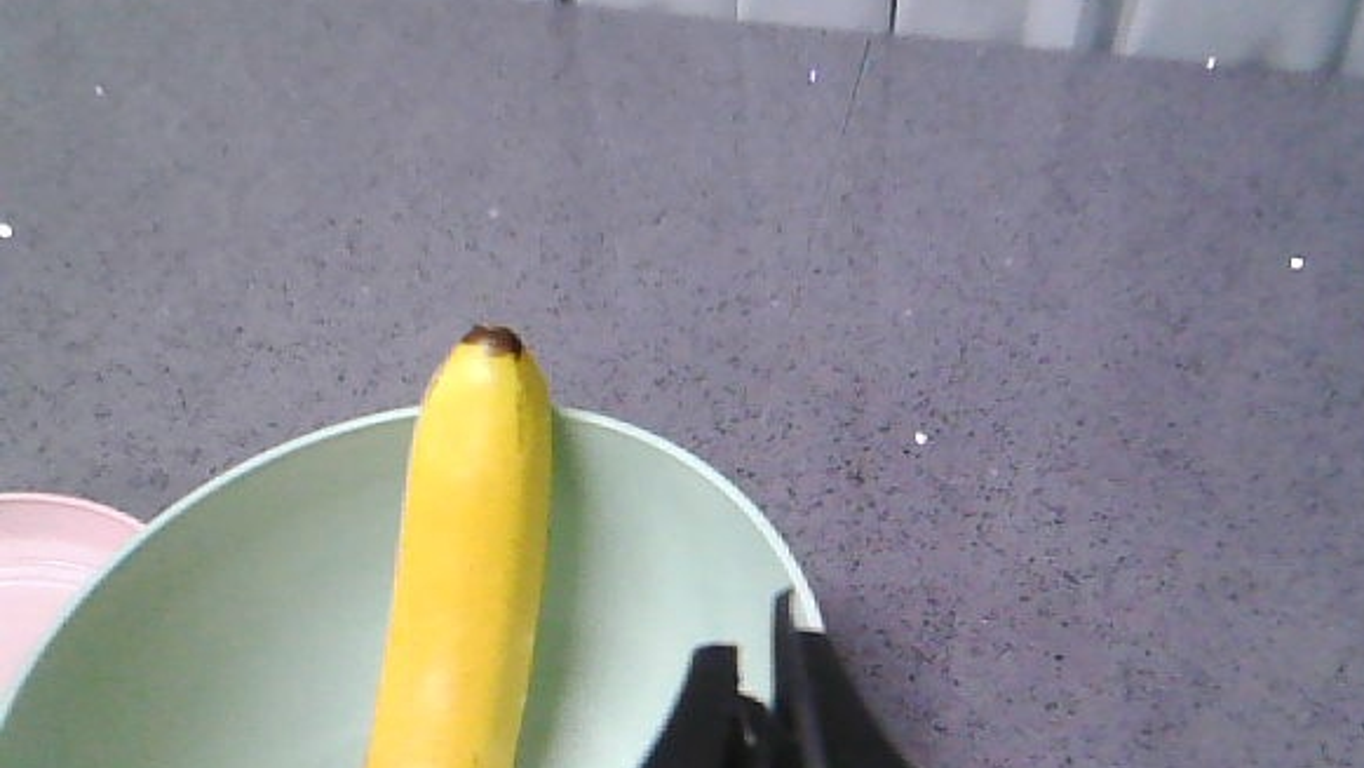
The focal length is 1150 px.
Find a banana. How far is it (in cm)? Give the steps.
Pixel: (466, 590)
Edge pixels: (384, 660), (527, 686)
Size in pixels = sqrt((527 - 384)^2 + (686 - 660)^2) = 145 px
Physical size: about 3.9 cm
Distance from the camera = focal length * physical size / size in pixels = 1150 * 3.9 / 145 = 30.9 cm
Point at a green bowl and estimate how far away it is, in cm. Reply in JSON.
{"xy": [184, 731], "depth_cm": 32.0}
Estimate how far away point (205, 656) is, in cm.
32.6
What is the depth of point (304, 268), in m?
0.537
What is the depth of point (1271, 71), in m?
0.632
